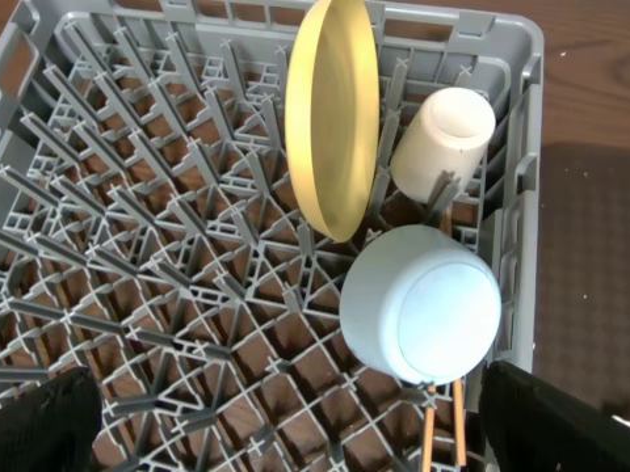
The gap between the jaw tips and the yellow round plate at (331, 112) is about 0.289 meters.
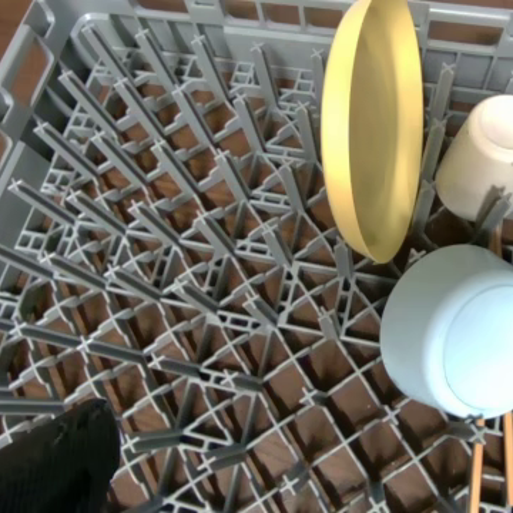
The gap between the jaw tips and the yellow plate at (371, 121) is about 0.298 meters.
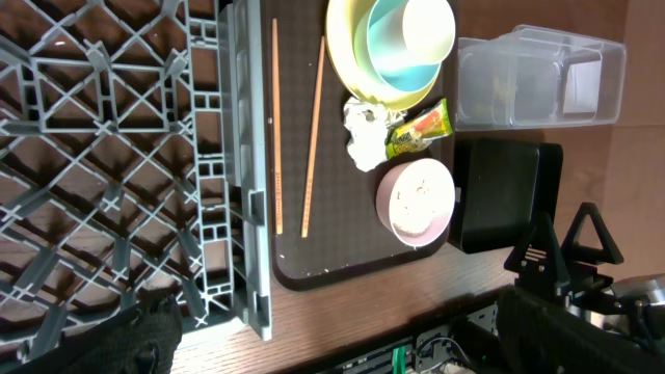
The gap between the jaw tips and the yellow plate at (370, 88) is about 0.363 meters.
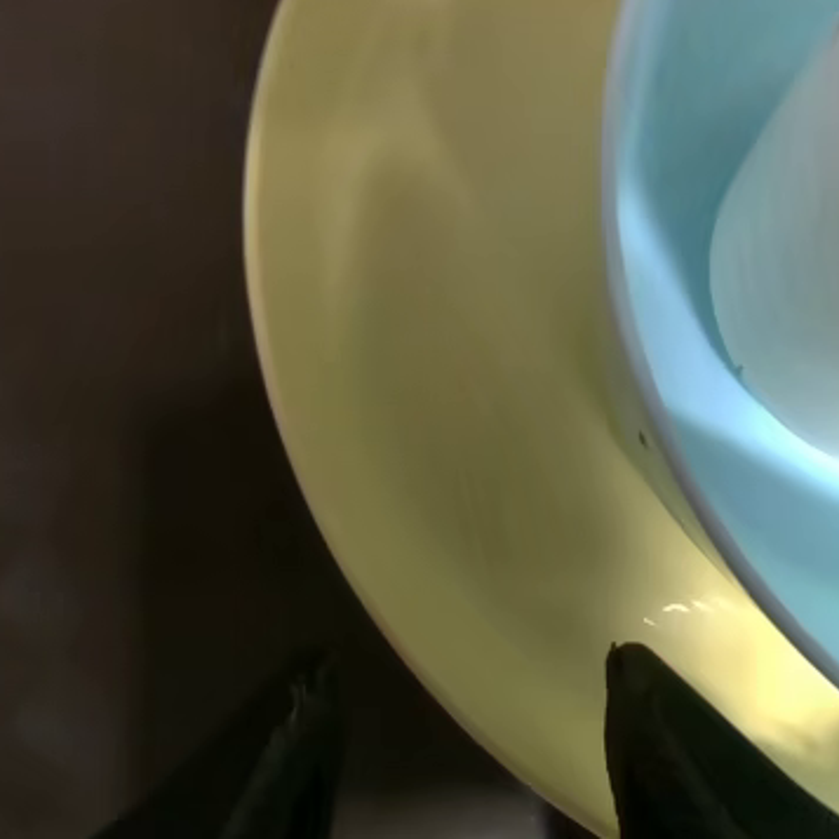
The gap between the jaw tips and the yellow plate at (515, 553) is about 0.021 meters.
